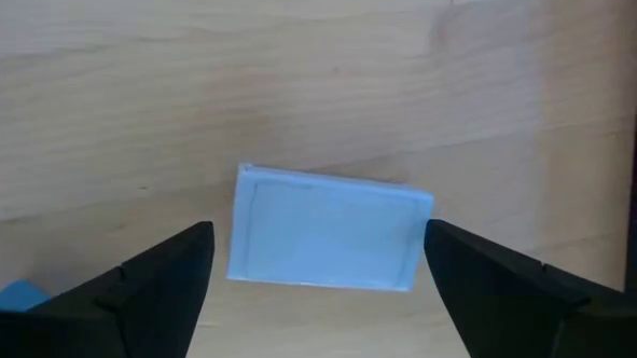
**Question:** gripper to the pale blue block seen at (327, 228) move?? left right up down fwd back
Use cm.
**Answer:** right 0.1, up 0.4, back 0.2

